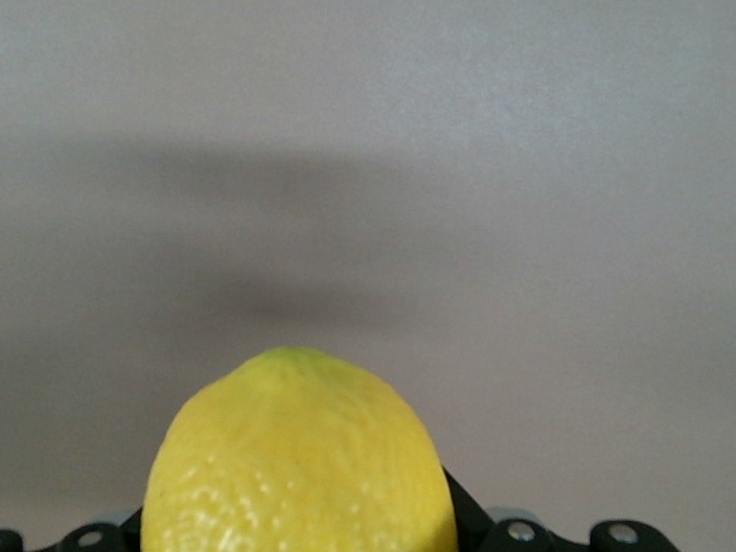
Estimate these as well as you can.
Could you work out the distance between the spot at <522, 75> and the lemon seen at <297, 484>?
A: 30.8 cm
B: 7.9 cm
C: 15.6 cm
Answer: A
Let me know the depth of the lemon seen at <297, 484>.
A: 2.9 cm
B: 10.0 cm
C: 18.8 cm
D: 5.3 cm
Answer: B
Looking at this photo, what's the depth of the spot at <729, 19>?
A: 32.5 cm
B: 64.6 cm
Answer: A
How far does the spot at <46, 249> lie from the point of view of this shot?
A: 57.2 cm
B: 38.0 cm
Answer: B
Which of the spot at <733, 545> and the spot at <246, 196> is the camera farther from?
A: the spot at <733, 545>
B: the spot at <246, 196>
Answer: A
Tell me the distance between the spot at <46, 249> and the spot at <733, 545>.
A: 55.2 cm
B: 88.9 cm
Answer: A
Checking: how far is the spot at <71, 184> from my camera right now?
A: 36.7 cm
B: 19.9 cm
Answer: A
